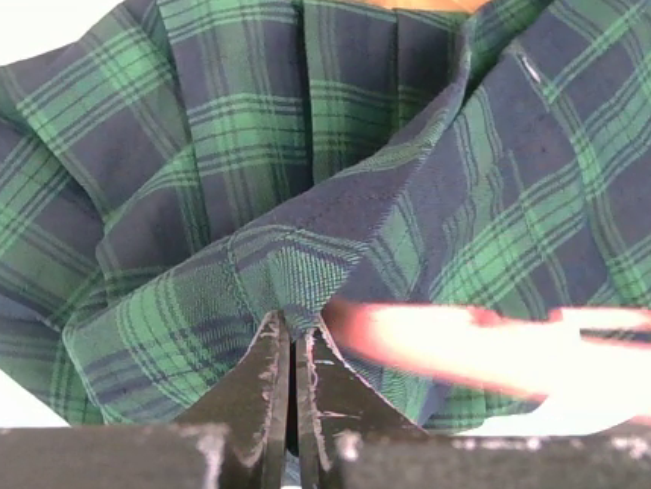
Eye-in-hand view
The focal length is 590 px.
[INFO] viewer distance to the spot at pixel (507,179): 31.9 centimetres.
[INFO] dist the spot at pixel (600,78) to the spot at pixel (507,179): 8.8 centimetres.
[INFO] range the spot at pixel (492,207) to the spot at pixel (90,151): 22.0 centimetres.
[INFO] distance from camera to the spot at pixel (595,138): 34.2 centimetres.
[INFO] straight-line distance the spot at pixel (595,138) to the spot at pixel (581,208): 4.1 centimetres.
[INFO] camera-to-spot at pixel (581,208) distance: 34.1 centimetres.
